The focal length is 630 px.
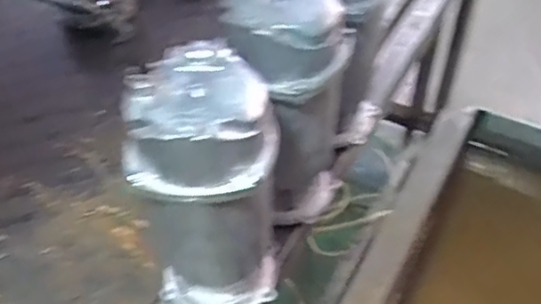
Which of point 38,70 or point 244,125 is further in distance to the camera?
point 38,70

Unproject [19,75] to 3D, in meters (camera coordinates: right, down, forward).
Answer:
(-0.410, -0.126, 1.023)

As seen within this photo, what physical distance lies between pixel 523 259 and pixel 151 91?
67.8 centimetres

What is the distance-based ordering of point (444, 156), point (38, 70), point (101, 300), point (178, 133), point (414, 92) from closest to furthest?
point (178, 133), point (101, 300), point (444, 156), point (38, 70), point (414, 92)

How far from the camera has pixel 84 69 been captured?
102.7 cm

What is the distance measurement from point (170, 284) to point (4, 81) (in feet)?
1.647

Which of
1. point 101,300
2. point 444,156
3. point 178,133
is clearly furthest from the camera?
point 444,156

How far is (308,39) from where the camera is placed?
60.0 cm

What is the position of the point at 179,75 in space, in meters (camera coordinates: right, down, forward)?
(-0.079, -0.066, 0.543)

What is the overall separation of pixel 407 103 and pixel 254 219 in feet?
4.435

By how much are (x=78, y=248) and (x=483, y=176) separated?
59.6 centimetres

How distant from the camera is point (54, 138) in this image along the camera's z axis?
0.933 meters

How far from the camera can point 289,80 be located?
2.004ft

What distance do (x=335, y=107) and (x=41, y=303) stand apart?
0.415m

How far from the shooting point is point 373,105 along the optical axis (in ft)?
3.094

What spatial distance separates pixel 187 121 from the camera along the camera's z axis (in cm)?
50.6

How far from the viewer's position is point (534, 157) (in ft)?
3.203

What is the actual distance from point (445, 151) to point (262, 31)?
434 millimetres

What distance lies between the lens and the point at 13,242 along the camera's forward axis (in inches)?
31.30

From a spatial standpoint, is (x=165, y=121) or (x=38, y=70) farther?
(x=38, y=70)

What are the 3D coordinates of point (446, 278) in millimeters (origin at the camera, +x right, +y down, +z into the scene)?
(275, 198, 983)

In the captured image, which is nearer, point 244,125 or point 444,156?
point 244,125

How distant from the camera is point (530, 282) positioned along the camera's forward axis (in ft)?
3.108
